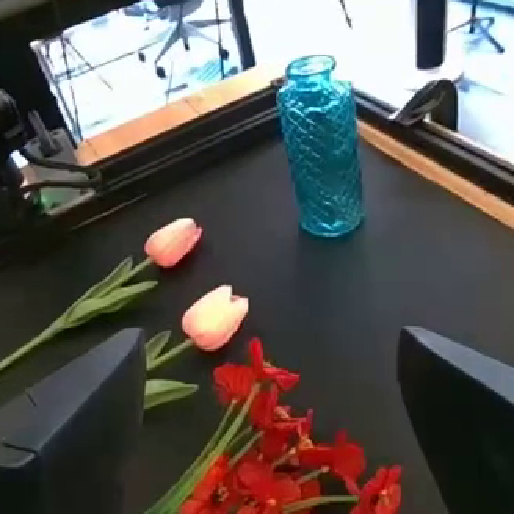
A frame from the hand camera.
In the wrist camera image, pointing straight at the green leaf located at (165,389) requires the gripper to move down.
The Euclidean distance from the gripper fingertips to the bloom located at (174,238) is 12.4 in.
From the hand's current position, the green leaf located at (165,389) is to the left.
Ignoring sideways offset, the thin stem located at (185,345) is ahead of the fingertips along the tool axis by 8.2 in.
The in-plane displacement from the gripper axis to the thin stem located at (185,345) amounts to 1.8 in left and 4.7 in down.
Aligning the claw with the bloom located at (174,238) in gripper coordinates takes 2.4 in left and 2.8 in down.
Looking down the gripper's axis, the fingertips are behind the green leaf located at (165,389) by 6.6 in.
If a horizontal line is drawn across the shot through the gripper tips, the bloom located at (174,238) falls above it.
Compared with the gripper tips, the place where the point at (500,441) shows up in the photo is lower.
